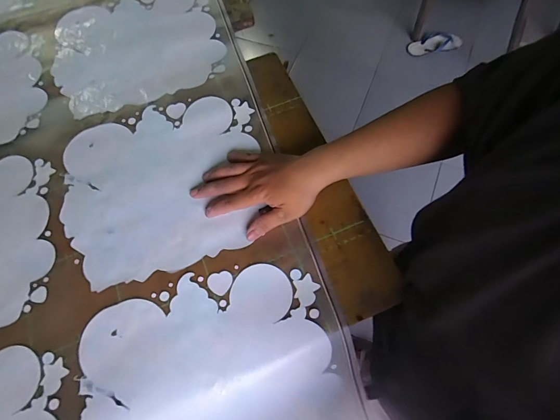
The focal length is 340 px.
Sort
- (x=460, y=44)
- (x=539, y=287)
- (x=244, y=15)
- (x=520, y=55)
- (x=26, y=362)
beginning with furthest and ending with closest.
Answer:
(x=460, y=44) → (x=244, y=15) → (x=26, y=362) → (x=520, y=55) → (x=539, y=287)

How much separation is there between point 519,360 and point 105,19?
686mm

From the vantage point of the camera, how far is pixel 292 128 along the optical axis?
0.46 m

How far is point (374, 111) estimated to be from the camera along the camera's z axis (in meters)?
1.80

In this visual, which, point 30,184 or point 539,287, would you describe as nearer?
point 539,287

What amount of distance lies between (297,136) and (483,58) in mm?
1593

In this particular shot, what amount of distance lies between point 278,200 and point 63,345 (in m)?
0.28

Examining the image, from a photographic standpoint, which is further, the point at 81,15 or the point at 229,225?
the point at 81,15

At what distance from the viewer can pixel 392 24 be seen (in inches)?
61.47

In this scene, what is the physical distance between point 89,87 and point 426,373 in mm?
564

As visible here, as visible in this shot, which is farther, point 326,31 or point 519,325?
point 326,31

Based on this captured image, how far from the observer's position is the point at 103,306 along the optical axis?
0.38 meters

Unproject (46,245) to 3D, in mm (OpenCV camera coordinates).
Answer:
(-282, 42, 415)

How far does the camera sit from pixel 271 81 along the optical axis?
489mm

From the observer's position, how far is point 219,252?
0.40 meters

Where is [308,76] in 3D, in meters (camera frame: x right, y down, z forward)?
(0.149, -0.700, 1.803)

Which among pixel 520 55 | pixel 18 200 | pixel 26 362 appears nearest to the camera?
pixel 520 55

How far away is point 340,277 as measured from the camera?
0.38 meters

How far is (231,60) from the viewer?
515 mm

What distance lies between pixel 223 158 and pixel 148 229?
12.9cm

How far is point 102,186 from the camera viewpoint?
441 mm

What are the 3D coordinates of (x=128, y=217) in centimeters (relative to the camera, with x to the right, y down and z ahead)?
(-18.7, 0.9, 42.4)

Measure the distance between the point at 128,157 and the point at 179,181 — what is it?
0.271ft
